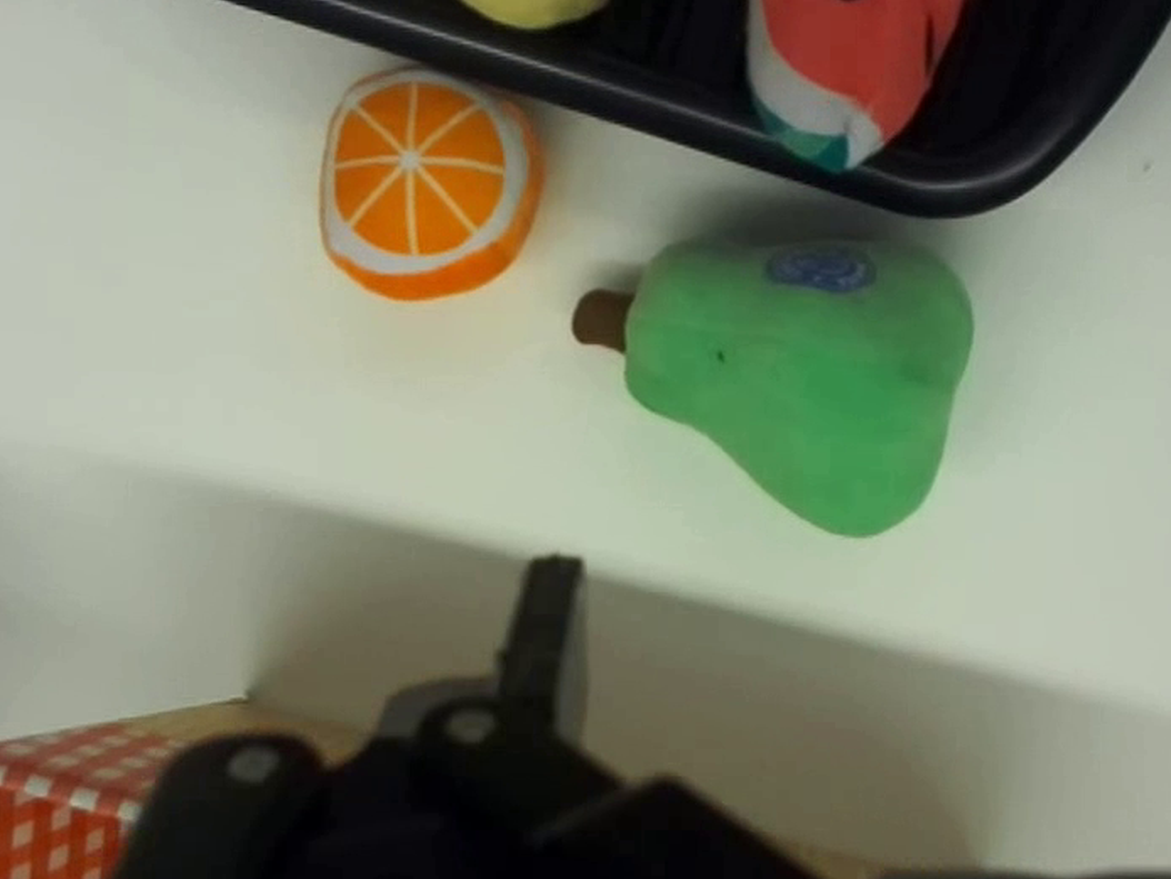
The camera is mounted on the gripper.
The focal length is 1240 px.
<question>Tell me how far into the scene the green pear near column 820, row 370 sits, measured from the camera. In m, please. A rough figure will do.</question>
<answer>0.27 m</answer>
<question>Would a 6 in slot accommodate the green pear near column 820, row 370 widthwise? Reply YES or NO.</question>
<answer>YES</answer>
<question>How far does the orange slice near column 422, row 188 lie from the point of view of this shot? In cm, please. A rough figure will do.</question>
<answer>29 cm</answer>
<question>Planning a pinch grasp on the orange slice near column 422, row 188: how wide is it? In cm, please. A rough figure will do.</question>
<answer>5 cm</answer>
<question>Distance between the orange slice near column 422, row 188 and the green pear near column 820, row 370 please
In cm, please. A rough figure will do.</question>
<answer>10 cm</answer>
